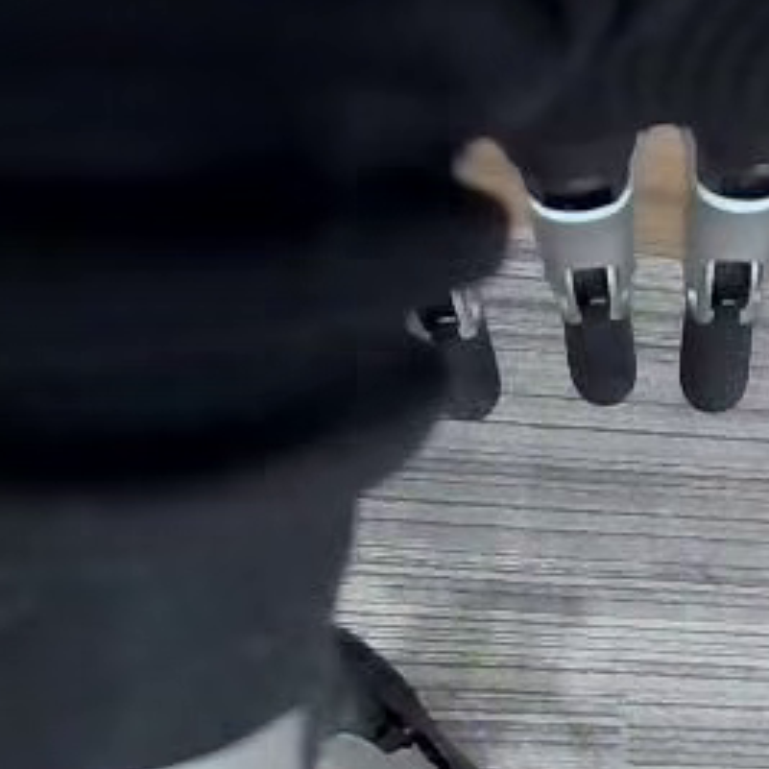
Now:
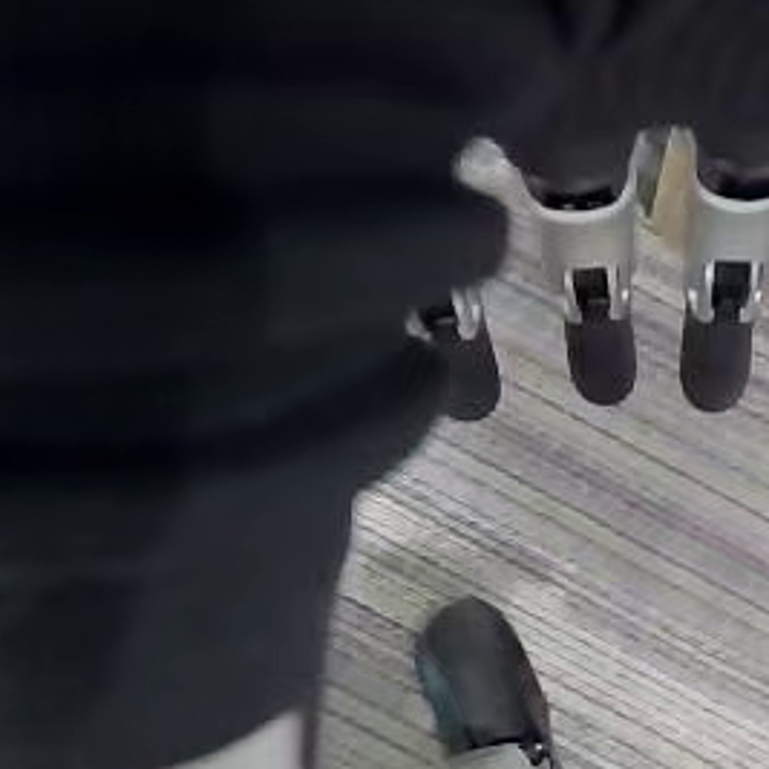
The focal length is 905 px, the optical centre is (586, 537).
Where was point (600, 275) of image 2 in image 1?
on the gripper
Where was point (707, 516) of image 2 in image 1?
[493, 450]
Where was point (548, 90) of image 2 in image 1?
on the gripper
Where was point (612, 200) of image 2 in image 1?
on the gripper
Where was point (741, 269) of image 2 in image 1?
on the gripper
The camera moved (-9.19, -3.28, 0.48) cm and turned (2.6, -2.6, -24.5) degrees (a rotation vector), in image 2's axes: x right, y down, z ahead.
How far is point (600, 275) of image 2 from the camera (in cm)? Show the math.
Same point in image 1: it moves with the camera, so can't triangulate
Estimated depth ≈ 15.8 cm
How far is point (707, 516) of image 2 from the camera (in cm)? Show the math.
Same point in image 1: (493, 450)
Lens distortion: small
Corrected for the turn = (493, 450) rotated by (-2.6, 2.6, 24.5) degrees = (569, 468)
Shift in x = 569 - 707 = -138 px
Pixels from centre = 569 - 586 = -17 px
Depth = (focal length * move right - pixels from centre * move ahead) / shift = (905 * (-9.19) - (-17) * 0.48) / (-138) = (-8316.95 - (-8.16)) / (-138) = -8308.79 / (-138) = 60.2 cm
